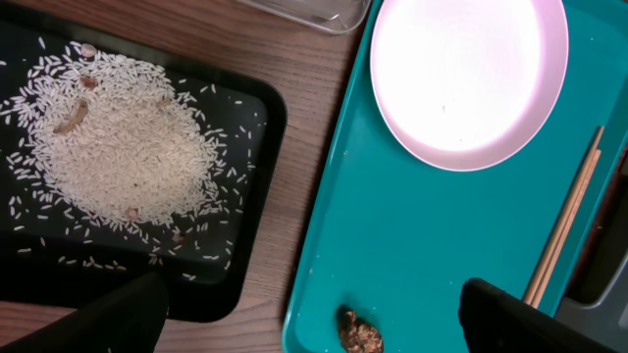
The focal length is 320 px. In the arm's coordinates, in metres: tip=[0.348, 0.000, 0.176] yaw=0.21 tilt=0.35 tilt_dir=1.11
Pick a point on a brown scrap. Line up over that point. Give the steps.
Brown scrap: at (75, 121)
Going straight down, the gripper lands at: (269, 185)
Offset right in the picture: about -0.136 m
Offset up in the picture: about 0.046 m
Picture right, in the arm's axes = (cos(yaw), sin(yaw)) = (cos(0.21), sin(0.21)) = (0.978, 0.208)
Picture up, in the arm's axes = (-sin(yaw), cos(yaw)) = (-0.208, 0.978)
Move = offset right * picture right + offset up * picture up = -0.136 * (0.978, 0.208) + 0.046 * (-0.208, 0.978) = (-0.143, 0.017) m
Target = tip + move = (0.348, 0.000) + (-0.143, 0.017) = (0.205, 0.017) m
Length of the move = sqrt((-0.143)^2 + 0.017^2) = 0.144 m
Already lined up (within 0.02 m)? 0.144 >= 0.02, so no
